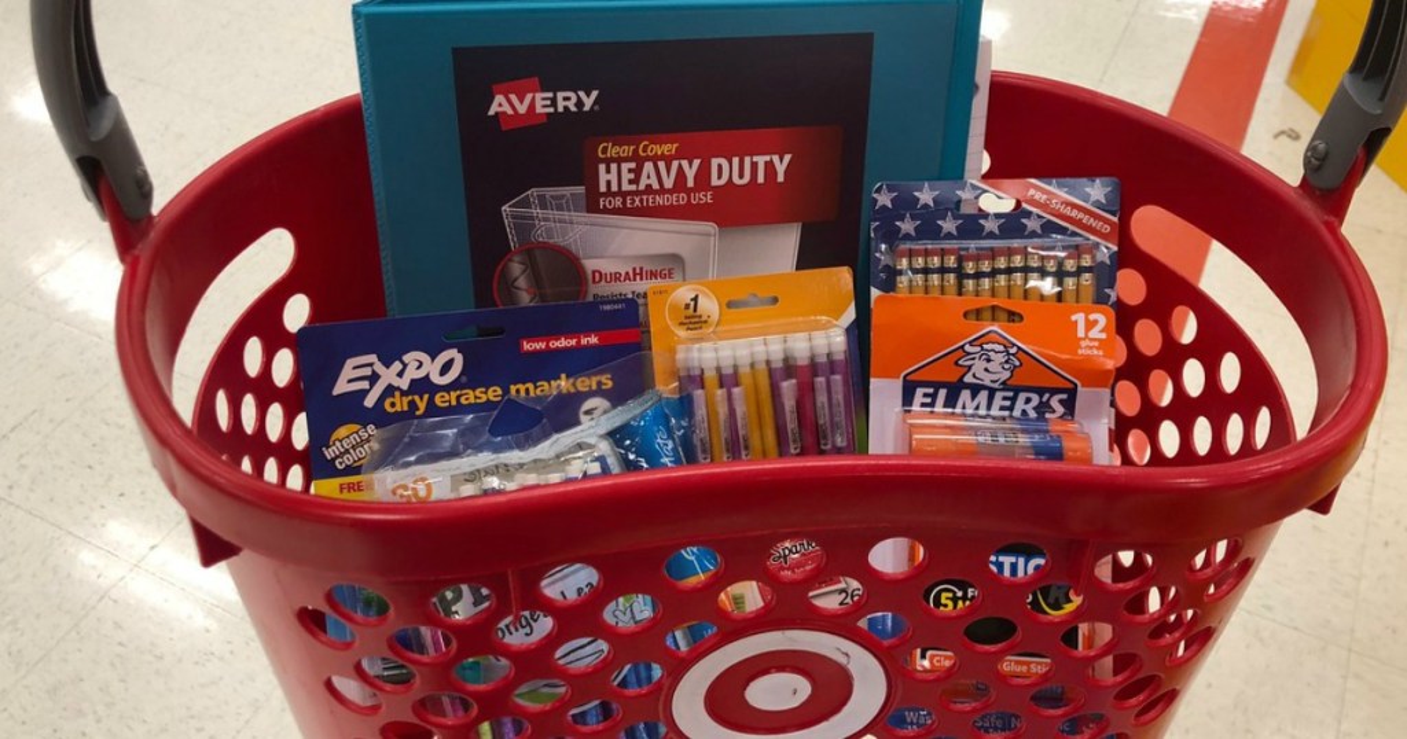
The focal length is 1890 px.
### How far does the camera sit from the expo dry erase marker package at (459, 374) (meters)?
Measured from the camera, the expo dry erase marker package at (459, 374) is 0.949m away.

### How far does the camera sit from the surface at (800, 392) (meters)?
Measured from the camera, the surface at (800, 392) is 0.953m away.

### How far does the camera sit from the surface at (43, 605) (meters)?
Measured from the camera, the surface at (43, 605) is 1.213m away.

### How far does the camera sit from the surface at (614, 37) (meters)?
Measured from the camera, the surface at (614, 37) is 0.926m away.

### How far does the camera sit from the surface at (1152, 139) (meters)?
Measured from the camera, the surface at (1152, 139) is 0.988m away.

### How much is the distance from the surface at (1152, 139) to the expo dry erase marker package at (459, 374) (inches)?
The estimated distance from the expo dry erase marker package at (459, 374) to the surface at (1152, 139) is 14.9in.

